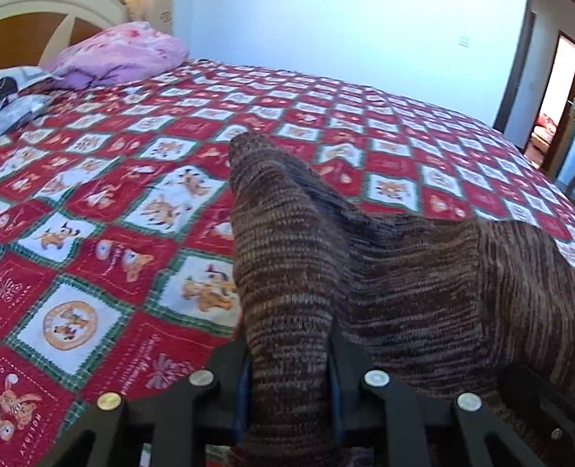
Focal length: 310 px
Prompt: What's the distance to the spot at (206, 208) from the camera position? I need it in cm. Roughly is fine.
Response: about 34 centimetres

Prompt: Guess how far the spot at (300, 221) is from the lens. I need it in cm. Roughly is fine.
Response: about 10 centimetres

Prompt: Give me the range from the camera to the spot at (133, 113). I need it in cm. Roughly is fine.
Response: about 56 centimetres

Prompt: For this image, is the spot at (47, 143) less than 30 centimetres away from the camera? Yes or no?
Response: no

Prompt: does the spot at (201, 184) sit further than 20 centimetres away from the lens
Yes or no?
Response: yes

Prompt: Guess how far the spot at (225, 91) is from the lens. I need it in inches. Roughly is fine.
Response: about 30 inches

